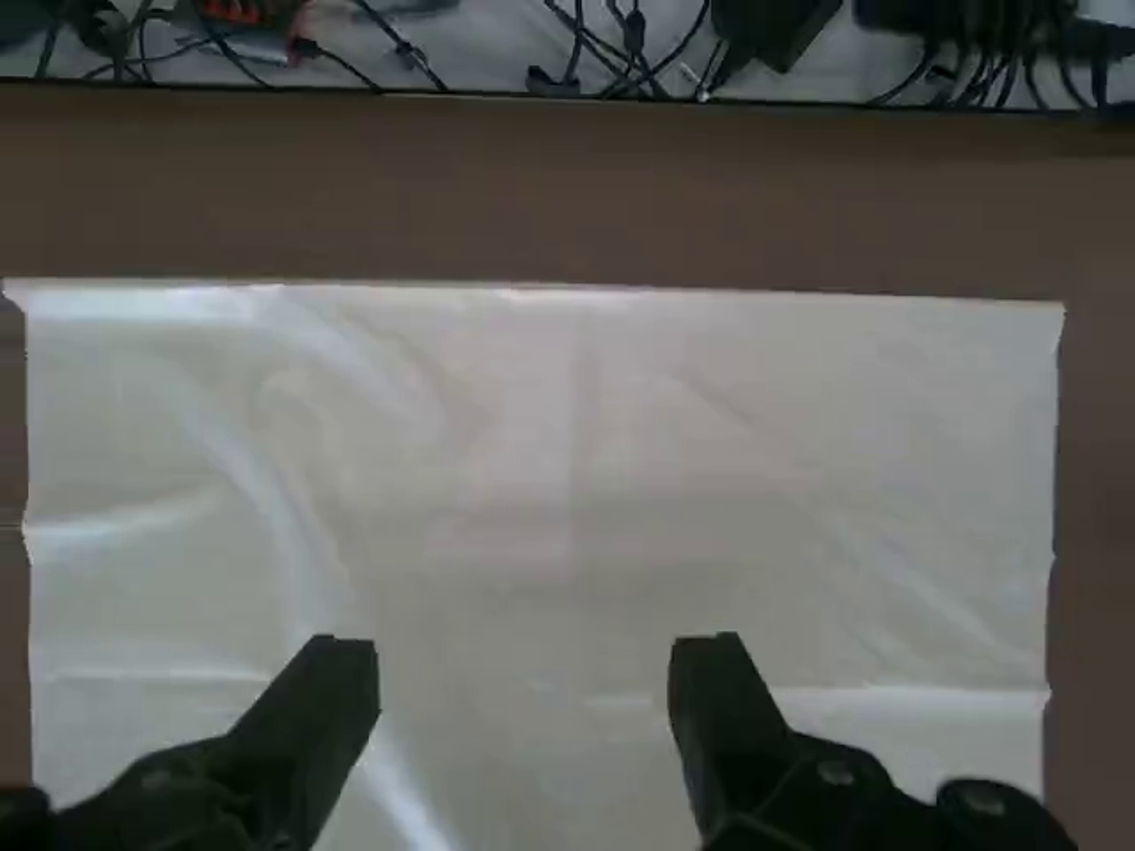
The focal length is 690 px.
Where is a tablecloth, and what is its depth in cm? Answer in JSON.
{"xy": [534, 516], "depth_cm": 60.3}
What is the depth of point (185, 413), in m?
0.578
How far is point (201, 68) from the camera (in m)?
0.578
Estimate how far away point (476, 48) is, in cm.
59.0
